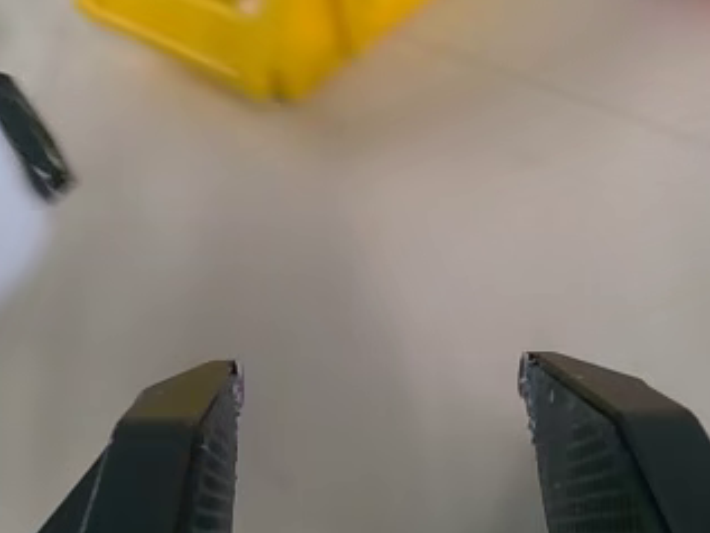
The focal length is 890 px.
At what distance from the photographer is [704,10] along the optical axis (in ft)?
1.270

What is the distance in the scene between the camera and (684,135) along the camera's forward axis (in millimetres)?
337

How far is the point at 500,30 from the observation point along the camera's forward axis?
0.402 m

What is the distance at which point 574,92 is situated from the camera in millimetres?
364

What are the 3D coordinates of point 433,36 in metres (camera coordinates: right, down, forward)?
(0.035, -0.104, 0.406)

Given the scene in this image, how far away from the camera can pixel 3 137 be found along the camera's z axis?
0.141 m

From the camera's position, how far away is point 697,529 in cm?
6.3

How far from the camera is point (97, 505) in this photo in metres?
0.066

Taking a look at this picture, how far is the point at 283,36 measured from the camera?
34.7 centimetres

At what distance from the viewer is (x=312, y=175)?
35.4 centimetres

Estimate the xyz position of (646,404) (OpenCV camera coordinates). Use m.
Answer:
(0.026, 0.012, 0.077)

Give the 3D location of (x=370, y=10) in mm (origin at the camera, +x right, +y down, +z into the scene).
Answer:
(6, -108, 380)
